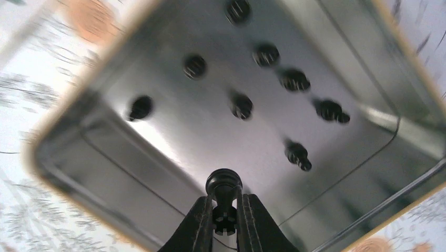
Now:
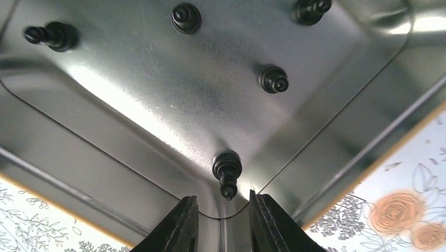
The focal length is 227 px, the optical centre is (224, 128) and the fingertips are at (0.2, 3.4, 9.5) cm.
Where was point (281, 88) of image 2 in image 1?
[306, 169]
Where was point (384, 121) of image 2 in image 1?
[383, 193]
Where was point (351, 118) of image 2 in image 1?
[352, 183]
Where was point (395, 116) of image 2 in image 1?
[393, 192]
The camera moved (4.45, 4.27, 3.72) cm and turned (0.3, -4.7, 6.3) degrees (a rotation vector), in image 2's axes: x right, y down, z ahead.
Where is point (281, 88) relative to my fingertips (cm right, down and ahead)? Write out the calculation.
Match in image 1: (306, 169)
Lens distortion: small
Without the rotation = (306, 169) rotated by (-0.3, 4.7, -6.3) degrees = (332, 161)
Disparity in y = 161 - 88 = 73 px
Pixels from centre = 161 - 128 = 33 px
Depth = (focal length * move down - pixels from centre * move ahead) / disparity = (227 * 4.27 - 33 * 3.72) / 73 = (969.29 - 122.76) / 73 = 846.53 / 73 = 11.6 cm
Right of the camera = (x - centre x) * depth / focal length = (281 - 224) * 11.6 / 227 = 2.9 cm
Down from the camera = (y - centre y) * depth / focal length = (88 - 128) * 11.6 / 227 = -2.0 cm
Offset = (right, down, depth) - fingertips = (2.9, -2.0, 11.6) - (0.2, 3.4, 9.5) = (2.7, -5.4, 2.1) cm
If I closed now, would that point be between the fingertips? no
